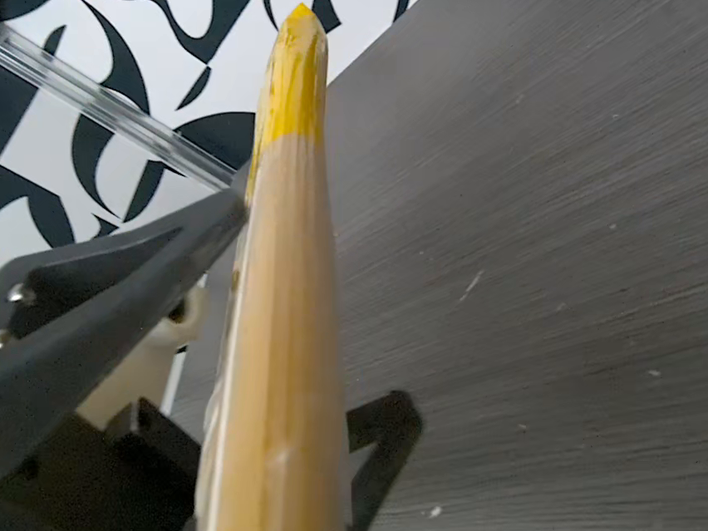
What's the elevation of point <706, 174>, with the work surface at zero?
0.0 centimeters
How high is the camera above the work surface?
22.8 centimeters
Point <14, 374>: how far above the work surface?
21.6 centimeters
